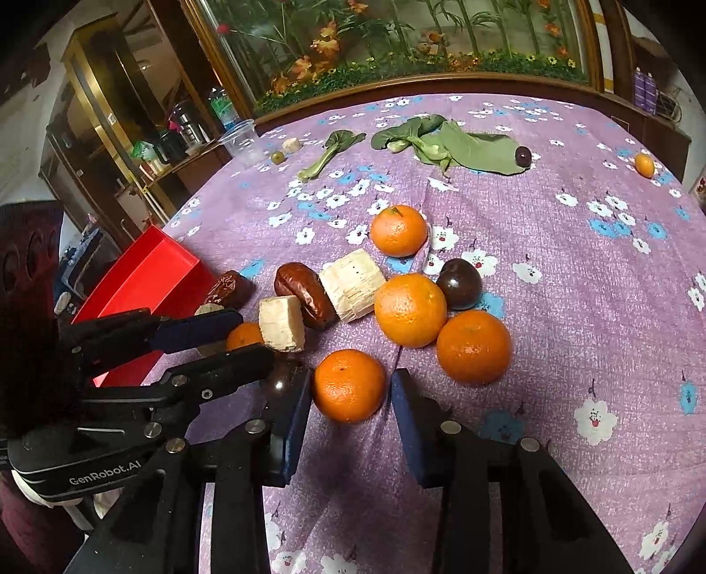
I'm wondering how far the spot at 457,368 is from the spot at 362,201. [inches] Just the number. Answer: 7.1
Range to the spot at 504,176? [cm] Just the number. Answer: 20.2
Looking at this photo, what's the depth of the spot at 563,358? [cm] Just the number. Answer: 10.2
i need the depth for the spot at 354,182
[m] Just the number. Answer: 0.262
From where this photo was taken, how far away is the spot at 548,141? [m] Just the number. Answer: 0.227
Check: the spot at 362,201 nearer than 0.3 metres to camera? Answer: Yes
